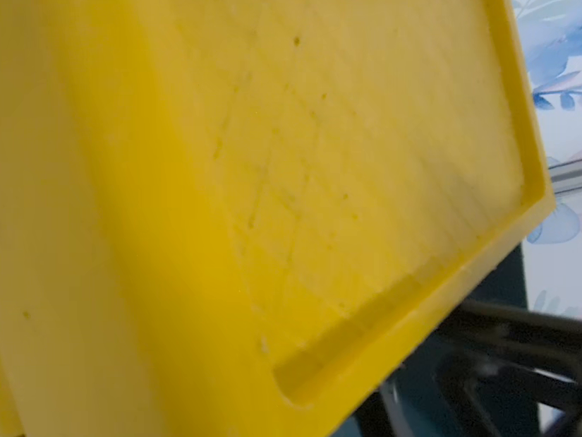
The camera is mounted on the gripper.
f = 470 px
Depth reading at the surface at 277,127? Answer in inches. 3.0 inches
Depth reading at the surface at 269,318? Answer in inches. 2.7 inches
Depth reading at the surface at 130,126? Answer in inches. 2.0 inches
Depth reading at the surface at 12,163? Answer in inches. 2.3 inches
